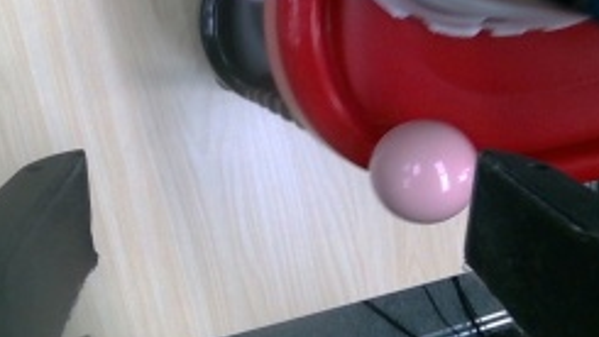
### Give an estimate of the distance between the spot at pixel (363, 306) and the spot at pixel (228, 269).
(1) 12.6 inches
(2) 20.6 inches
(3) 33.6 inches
3

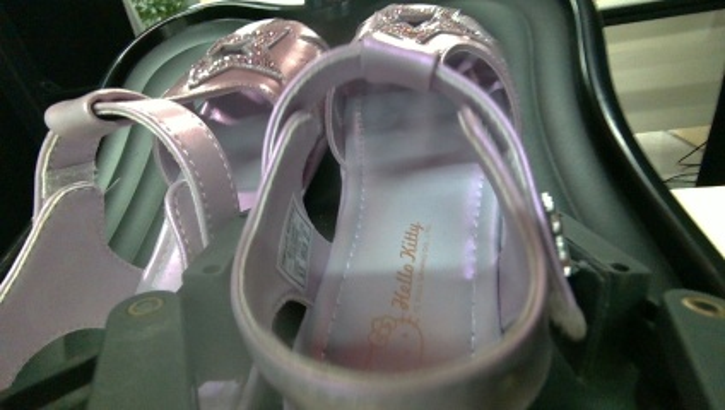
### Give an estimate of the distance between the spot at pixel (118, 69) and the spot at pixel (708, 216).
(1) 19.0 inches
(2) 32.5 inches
1

